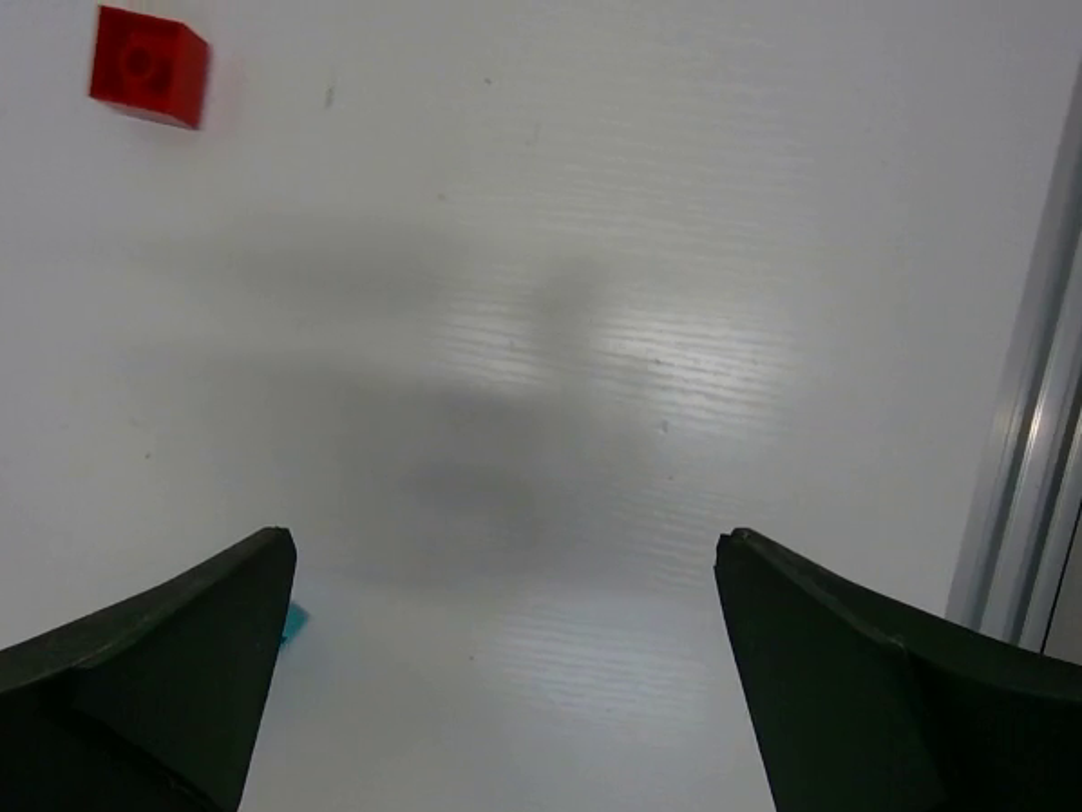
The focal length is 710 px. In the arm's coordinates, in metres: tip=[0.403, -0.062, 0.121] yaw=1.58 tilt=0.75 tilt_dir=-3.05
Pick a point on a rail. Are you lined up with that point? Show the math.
Rail: pixel (1028, 398)
Going straight down, the gripper lands at: (532, 458)
Offset right in the picture ≈ 0.191 m
Offset up in the picture ≈ 0.024 m
Picture right, in the arm's axes = (cos(yaw), sin(yaw)) = (cos(1.58), sin(1.58)) = (-0.009, 1.000)
Picture up, in the arm's axes = (-sin(yaw), cos(yaw)) = (-1.000, -0.009)
Move = offset right * picture right + offset up * picture up = 0.191 * (-0.009, 1.000) + 0.024 * (-1.000, -0.009) = (-0.026, 0.191) m
Goal = tip + move = (0.403, -0.062) + (-0.026, 0.191) = (0.377, 0.129) m
Distance to move = sqrt((-0.026)^2 + 0.191^2) = 0.193 m
Lined up (within 0.02 m)? 0.193 >= 0.02, so no
